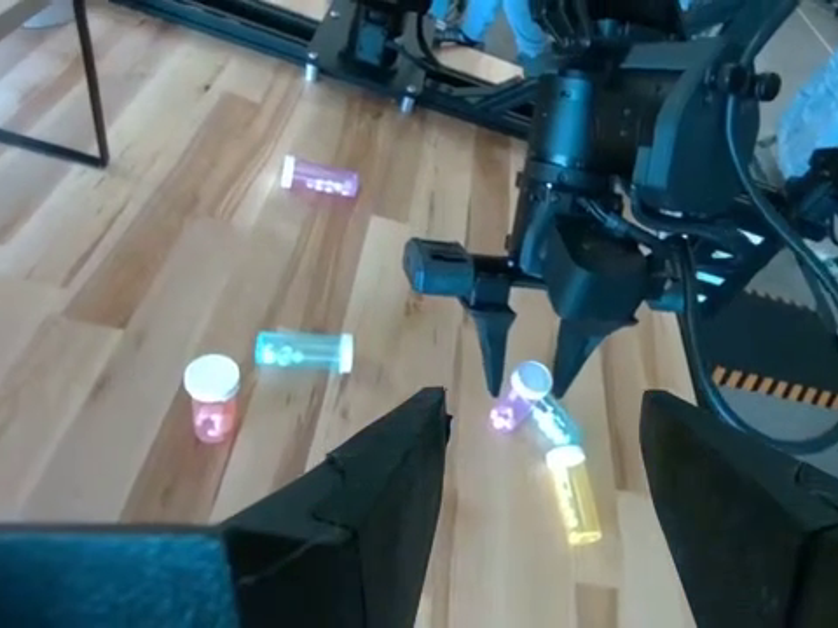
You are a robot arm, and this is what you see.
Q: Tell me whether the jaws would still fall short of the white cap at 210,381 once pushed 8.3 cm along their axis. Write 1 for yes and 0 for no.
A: 1
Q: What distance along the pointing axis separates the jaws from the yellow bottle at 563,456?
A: 25.7 cm
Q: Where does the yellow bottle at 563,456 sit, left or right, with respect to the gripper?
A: Right
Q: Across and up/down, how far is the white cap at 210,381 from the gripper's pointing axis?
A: Left 16.8 cm; down 8.0 cm
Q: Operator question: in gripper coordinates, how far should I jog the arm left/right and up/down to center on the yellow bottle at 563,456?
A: Right 3.3 cm; down 17.9 cm
